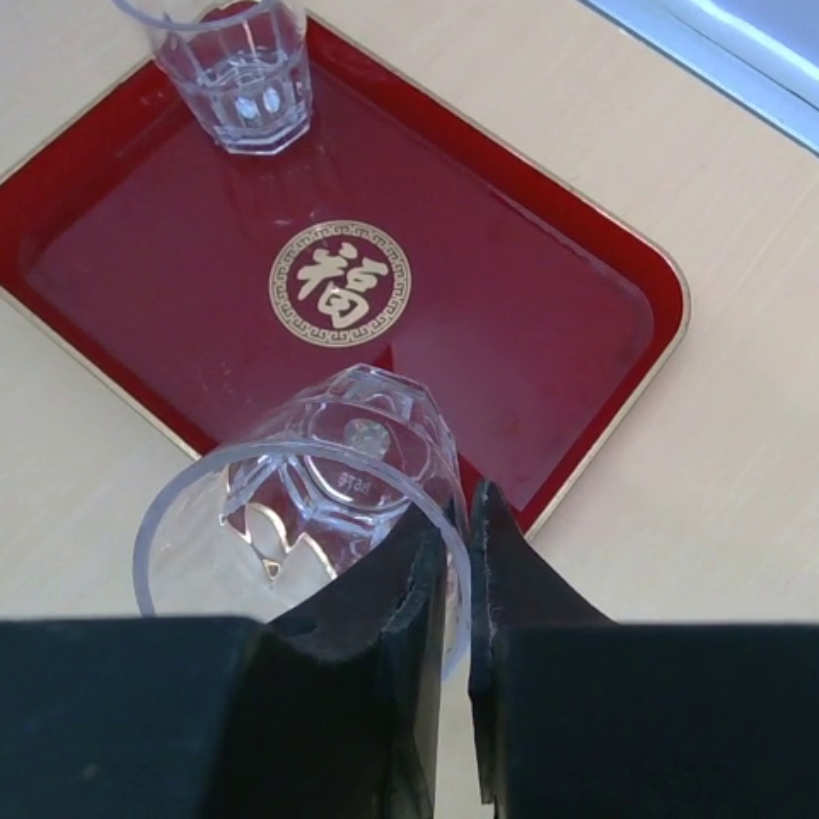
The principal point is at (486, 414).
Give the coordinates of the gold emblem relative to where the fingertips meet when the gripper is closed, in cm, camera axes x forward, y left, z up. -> (11.8, 5.3, 7.4)
